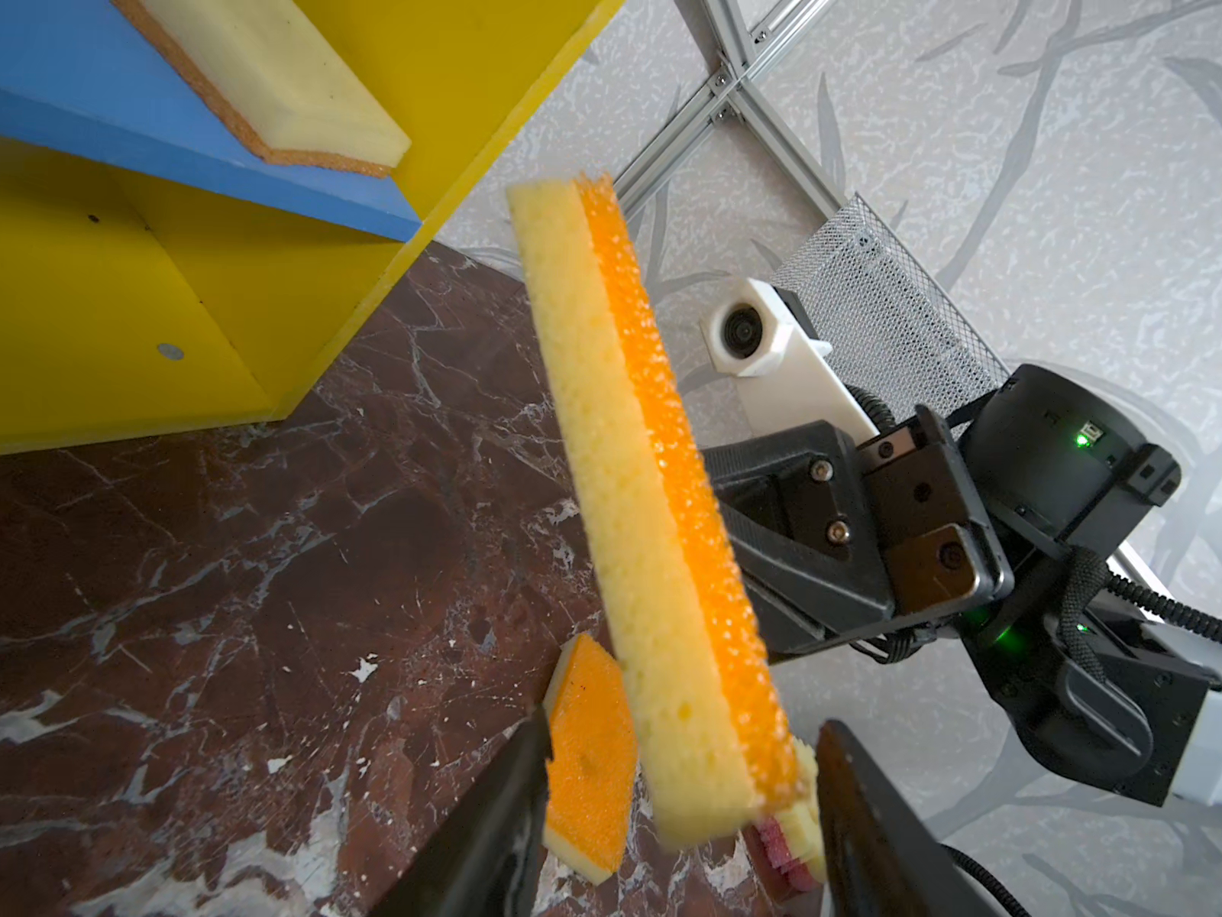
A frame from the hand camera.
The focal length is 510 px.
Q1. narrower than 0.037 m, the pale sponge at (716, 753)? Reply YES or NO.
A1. YES

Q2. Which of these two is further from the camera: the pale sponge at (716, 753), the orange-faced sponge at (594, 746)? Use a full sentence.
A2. Checking the pale sponge at (716, 753) against the orange-faced sponge at (594, 746), the farther from the camera turns out to be the orange-faced sponge.

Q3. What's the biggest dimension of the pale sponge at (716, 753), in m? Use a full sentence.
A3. In real life, the pale sponge at (716, 753) is about 0.110 m long.

